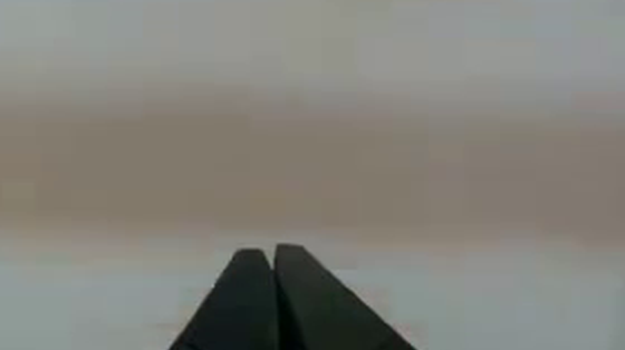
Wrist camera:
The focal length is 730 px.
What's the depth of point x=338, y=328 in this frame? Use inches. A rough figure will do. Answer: 3 inches
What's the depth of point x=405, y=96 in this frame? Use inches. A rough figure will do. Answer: 7 inches
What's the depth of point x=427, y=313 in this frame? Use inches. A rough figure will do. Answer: 8 inches
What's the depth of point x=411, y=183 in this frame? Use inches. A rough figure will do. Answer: 8 inches
